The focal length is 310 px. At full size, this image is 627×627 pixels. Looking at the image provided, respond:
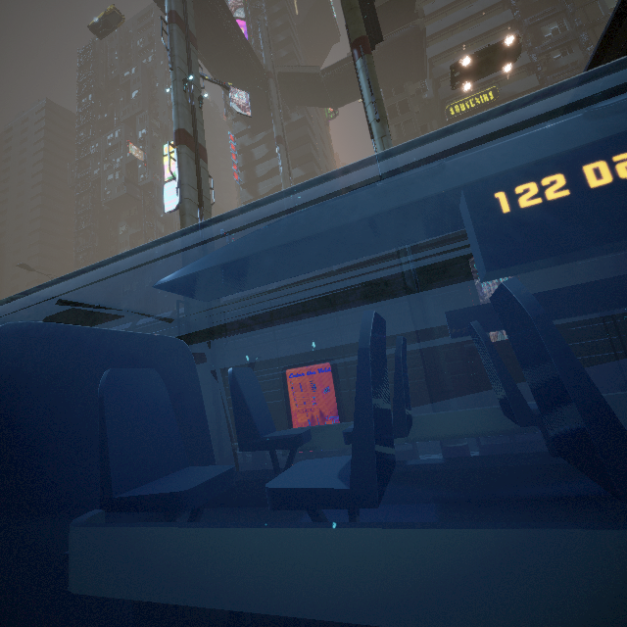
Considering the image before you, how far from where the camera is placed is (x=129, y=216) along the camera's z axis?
59438 mm

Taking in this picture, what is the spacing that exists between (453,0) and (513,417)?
53.8 metres

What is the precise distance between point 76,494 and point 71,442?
38 centimetres

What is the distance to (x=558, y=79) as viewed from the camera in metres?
32.7

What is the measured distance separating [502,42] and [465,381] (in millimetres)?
22492

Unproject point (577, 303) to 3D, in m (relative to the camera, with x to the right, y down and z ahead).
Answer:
(2.16, -0.08, 2.56)

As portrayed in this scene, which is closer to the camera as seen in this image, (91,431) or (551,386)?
(551,386)

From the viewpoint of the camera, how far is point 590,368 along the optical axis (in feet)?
64.6

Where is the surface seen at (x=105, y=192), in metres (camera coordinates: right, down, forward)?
(-38.72, -22.50, 58.31)

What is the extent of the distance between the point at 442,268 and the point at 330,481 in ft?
81.6

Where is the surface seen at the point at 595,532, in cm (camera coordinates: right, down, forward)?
(64, 49, 71)

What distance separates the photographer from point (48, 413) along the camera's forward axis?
7.54ft

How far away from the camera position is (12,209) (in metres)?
74.9

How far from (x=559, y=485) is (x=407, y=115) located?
45.9 m

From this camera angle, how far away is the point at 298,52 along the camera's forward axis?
167ft

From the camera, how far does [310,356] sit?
2678cm

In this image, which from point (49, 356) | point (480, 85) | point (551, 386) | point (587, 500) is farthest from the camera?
point (480, 85)

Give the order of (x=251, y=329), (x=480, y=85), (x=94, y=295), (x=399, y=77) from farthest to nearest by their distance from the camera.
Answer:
1. (x=94, y=295)
2. (x=399, y=77)
3. (x=480, y=85)
4. (x=251, y=329)

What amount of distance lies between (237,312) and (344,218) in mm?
28936

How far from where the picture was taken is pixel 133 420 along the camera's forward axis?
183 centimetres

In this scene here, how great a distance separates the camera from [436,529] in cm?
82

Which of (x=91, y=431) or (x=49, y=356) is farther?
(x=91, y=431)

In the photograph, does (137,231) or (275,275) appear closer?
(275,275)
